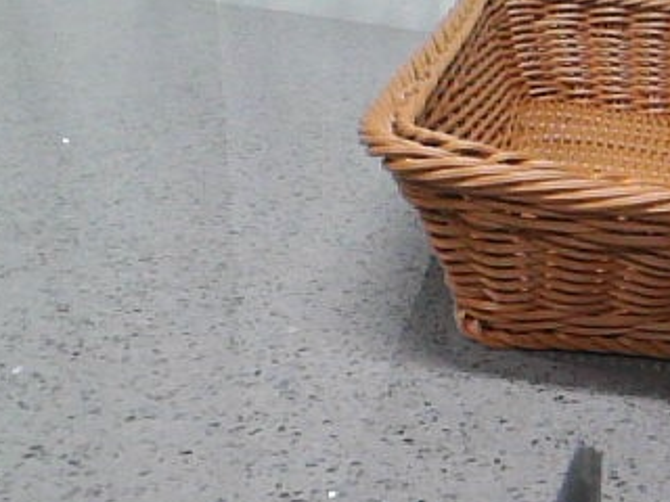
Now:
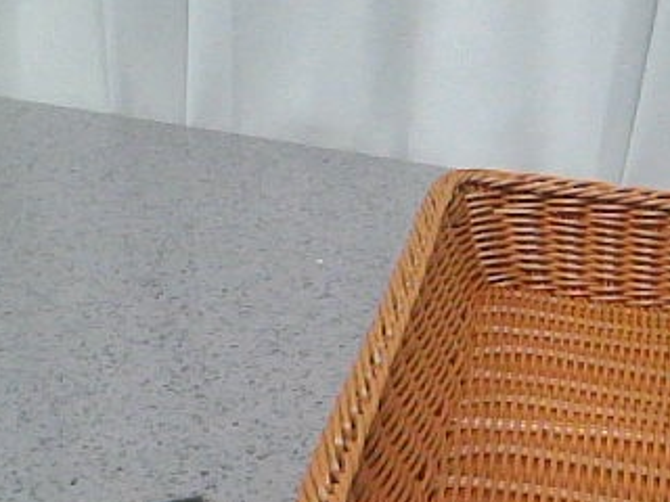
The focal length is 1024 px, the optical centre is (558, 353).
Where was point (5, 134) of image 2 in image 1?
out of view
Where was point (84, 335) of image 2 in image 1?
[123, 118]
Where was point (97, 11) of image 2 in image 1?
out of view
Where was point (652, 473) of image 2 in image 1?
out of view
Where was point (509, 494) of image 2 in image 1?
hidden
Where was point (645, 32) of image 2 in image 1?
out of view
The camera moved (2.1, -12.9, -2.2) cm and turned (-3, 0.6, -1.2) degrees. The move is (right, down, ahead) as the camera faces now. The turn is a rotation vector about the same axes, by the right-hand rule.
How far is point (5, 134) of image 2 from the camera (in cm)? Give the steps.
In image 1: out of view, so can't triangulate
Estimated depth: about 68.1 cm
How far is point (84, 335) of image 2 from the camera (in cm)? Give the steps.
In image 1: (123, 118)
Lens distortion: small
Corrected for the turn = (123, 118) rotated by (3, -0.6, 1.2) degrees = (110, 50)
Shift in y = 50 - 335 = -285 px
Pixels from centre = 50 - 353 = -303 px
Depth = (focal length * move down - pixels from centre * move ahead) / shift = (1024 * (-12.9) - (-303) * (-2.2)) / (-285) = (-13209.6 - 666.6) / (-285) = -13876.2 / (-285) = 48.7 cm
